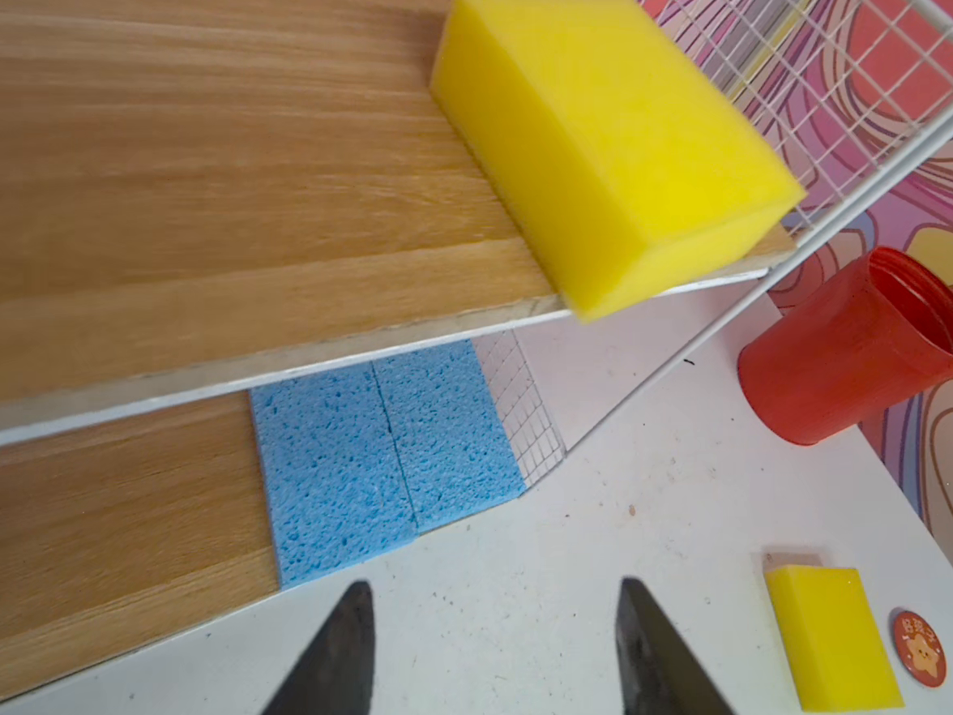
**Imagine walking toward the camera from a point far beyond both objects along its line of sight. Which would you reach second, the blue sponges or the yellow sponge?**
the yellow sponge

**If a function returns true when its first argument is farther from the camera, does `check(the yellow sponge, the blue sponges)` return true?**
no

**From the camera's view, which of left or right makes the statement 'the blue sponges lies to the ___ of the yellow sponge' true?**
left

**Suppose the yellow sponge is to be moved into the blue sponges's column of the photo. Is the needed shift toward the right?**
no

